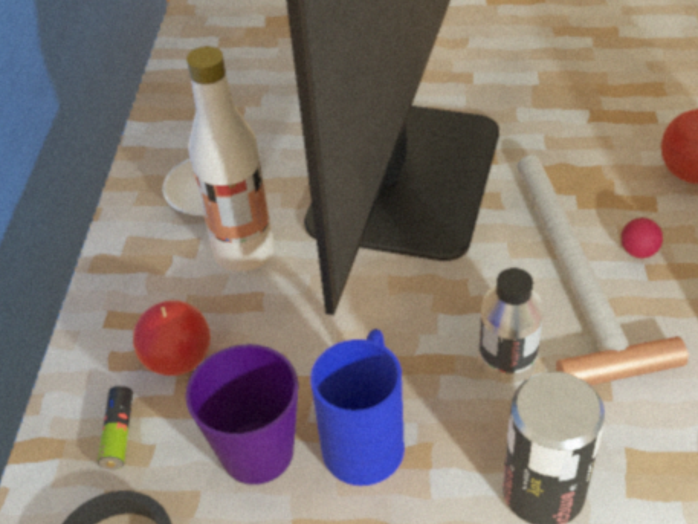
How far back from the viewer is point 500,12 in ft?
4.026

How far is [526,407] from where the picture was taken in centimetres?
68.8

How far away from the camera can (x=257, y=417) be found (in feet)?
2.727

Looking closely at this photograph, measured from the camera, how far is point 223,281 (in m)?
0.950

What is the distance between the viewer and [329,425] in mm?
741

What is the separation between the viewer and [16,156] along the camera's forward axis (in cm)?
114.3

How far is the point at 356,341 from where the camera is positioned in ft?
2.493

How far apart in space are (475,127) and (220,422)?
450 mm

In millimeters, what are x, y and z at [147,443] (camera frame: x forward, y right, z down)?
(833, -168, 152)

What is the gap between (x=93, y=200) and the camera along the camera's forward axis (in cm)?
139.6

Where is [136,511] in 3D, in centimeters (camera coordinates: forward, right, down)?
(78.4, -16.7, 19.6)

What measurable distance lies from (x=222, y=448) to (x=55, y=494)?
0.160 m

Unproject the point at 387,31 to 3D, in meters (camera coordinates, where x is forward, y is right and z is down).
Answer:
(0.816, 0.032, -0.193)

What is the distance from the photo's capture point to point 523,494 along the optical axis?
2.397 ft
